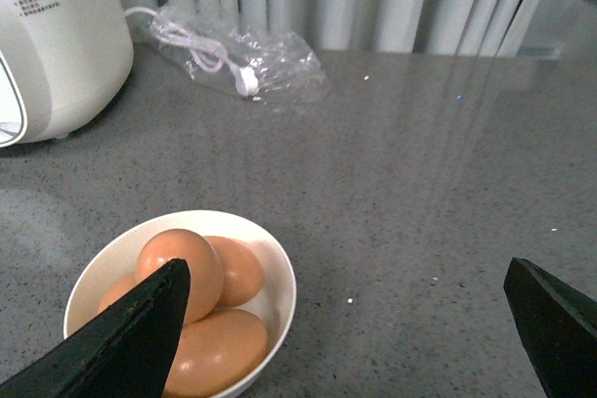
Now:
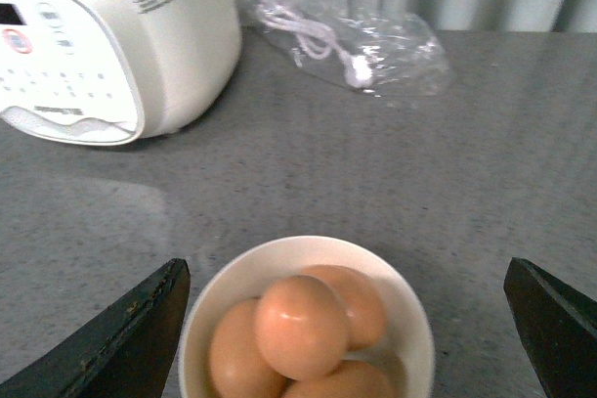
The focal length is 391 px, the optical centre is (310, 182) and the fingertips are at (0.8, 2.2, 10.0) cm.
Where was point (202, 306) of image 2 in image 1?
[87, 278]
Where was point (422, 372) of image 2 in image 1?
[289, 308]
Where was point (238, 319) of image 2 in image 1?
[123, 285]
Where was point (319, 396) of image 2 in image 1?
[196, 335]
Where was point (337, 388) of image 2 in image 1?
[213, 327]
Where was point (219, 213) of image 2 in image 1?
[111, 208]
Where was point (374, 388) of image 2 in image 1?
[247, 326]
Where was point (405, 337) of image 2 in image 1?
[279, 291]
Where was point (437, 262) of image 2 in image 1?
[313, 234]
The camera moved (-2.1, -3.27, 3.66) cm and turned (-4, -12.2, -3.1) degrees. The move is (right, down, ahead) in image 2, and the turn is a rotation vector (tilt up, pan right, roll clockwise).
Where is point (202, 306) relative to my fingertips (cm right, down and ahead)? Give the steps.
Match in image 1: (87, 278)
Lens distortion: small
With the camera's turn undone = (87, 278) rotated by (4, 12.2, 3.1) degrees = (185, 233)
Shift in y = 233 − 306 = -73 px
Pixels from centre = 233 − 182 = 51 px
Depth = (focal length × move down − pixels from centre × move ahead) ÷ shift = (391 × (-3.27) − 51 × 3.66) ÷ (-73) = (-1278.57 − 186.66) ÷ (-73) = -1465.23 ÷ (-73) = 20.1 cm
Right of the camera = (x − centre x) × depth ÷ focal length = (202 − 310) × 20.1 ÷ 391 = -5.6 cm
Down from the camera = (y − centre y) × depth ÷ focal length = (306 − 182) × 20.1 ÷ 391 = 6.4 cm
Offset = (right, down, depth) − fingertips = (-5.6, 6.4, 20.1) − (0.8, 2.2, 10.0) = (-6.4, 4.2, 10.1) cm
Would the fingertips close on that exact spot? no
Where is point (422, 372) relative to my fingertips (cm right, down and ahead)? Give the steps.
Match in image 1: (289, 308)
Lens distortion: small
With the camera's turn undone = (289, 308) rotated by (4, 12.2, 3.1) degrees = (366, 280)
Shift in y = 280 − 372 = -92 px
Pixels from centre = 280 − 182 = 98 px
Depth = (focal length × move down − pixels from centre × move ahead) ÷ shift = (391 × (-3.27) − 98 × 3.66) ÷ (-92) = (-1278.57 − 358.68) ÷ (-92) = -1637.25 ÷ (-92) = 17.8 cm
Right of the camera = (x − centre x) × depth ÷ focal length = (422 − 310) × 17.8 ÷ 391 = 5.1 cm
Down from the camera = (y − centre y) × depth ÷ focal length = (372 − 182) × 17.8 ÷ 391 = 8.6 cm
Offset = (right, down, depth) − fingertips = (5.1, 8.6, 17.8) − (0.8, 2.2, 10.0) = (4.3, 6.4, 7.8) cm
Would the fingertips close on that exact spot? no
